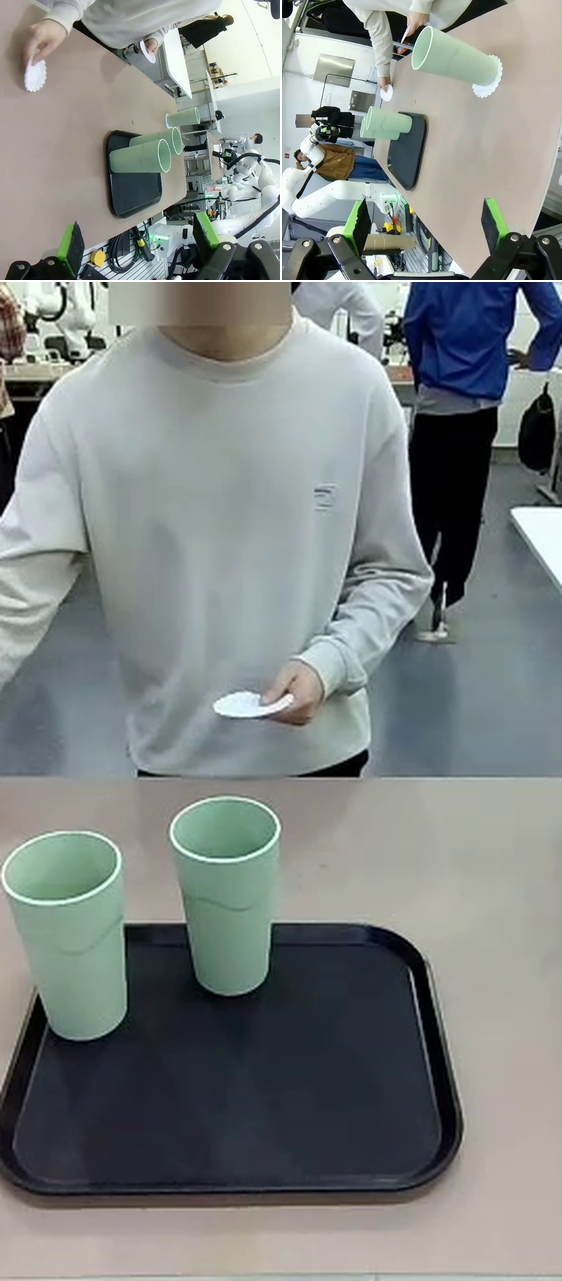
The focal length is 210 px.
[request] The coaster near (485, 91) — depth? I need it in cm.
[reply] Its depth is about 42.9 centimeters.
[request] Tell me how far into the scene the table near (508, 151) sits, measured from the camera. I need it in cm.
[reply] It's 35.2 centimeters away.
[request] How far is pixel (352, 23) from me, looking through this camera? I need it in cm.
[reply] That's 212.3 centimeters.
